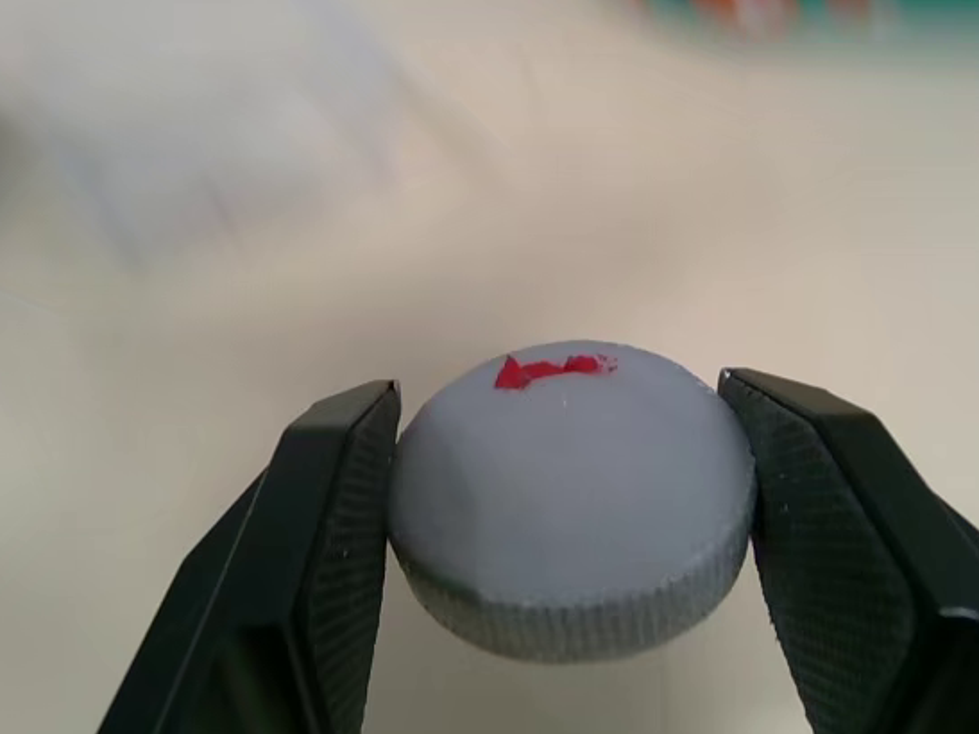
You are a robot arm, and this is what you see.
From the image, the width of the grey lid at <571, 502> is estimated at 4.3 centimetres.
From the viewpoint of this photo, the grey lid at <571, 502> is 7.8 centimetres away.
